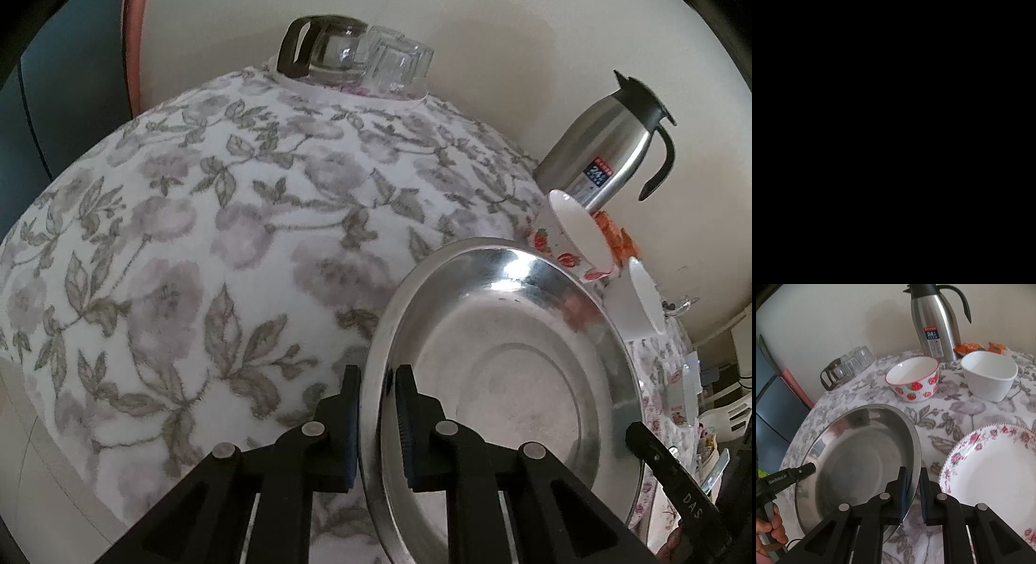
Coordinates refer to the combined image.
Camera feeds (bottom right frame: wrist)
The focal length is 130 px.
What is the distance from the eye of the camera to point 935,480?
0.160 m

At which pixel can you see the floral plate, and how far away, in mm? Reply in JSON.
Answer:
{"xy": [1001, 482], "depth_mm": 116}

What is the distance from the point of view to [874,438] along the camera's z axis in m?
0.215

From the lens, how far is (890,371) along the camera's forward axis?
0.286 meters

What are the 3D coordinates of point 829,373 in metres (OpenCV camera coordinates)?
(-0.299, -0.226, 0.510)

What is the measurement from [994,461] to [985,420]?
72mm

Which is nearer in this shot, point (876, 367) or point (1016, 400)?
point (1016, 400)

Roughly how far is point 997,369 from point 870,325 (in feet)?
1.810

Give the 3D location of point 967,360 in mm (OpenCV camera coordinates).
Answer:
(138, -132, 216)

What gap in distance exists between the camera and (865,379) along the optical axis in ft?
1.528

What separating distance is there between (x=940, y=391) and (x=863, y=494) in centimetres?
24.5

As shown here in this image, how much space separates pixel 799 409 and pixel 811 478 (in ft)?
4.393

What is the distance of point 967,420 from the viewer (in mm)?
195

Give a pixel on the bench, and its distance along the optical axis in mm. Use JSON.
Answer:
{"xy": [930, 418], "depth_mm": 232}

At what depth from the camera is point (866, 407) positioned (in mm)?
223

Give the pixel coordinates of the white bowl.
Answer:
[988, 374]

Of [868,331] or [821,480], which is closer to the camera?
[821,480]

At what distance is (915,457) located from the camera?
12.4 cm

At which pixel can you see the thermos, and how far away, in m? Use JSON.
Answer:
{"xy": [934, 323], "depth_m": 0.262}

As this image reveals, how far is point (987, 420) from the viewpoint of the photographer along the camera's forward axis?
0.178 m

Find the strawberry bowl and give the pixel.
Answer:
(915, 381)

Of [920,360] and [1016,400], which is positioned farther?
[920,360]

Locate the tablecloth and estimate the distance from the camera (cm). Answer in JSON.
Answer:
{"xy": [952, 418], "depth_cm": 21.2}
